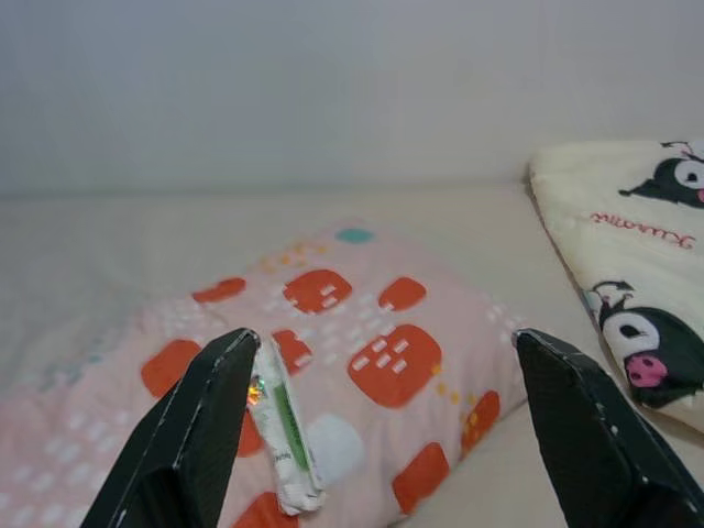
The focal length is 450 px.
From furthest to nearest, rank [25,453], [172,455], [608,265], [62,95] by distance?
[62,95]
[608,265]
[25,453]
[172,455]

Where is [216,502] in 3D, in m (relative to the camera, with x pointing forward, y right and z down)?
(0.082, -0.025, 0.044)

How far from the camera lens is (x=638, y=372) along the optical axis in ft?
1.706

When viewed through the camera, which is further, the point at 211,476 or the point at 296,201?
the point at 296,201

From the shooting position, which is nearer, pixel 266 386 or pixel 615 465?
pixel 615 465

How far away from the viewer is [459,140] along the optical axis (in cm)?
88.8

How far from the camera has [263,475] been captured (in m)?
0.333

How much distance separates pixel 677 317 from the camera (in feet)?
1.828

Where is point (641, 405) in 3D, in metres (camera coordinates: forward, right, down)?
(0.513, 0.328, 0.161)

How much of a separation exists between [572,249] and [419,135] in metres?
0.358

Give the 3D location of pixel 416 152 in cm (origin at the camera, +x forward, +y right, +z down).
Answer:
(90.2, 12.3, -22.3)

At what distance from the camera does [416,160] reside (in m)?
0.912

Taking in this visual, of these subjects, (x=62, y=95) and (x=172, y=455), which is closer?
(x=172, y=455)

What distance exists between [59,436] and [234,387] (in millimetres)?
355

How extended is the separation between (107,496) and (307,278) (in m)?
0.436

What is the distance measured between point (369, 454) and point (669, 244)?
600 millimetres

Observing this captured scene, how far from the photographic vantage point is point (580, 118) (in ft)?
2.830

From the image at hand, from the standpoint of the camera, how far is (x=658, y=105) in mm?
846

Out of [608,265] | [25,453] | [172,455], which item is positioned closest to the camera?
[172,455]

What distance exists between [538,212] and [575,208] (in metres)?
0.071

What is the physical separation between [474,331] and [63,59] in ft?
2.853

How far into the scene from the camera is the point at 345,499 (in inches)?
13.42

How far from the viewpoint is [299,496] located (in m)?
0.314
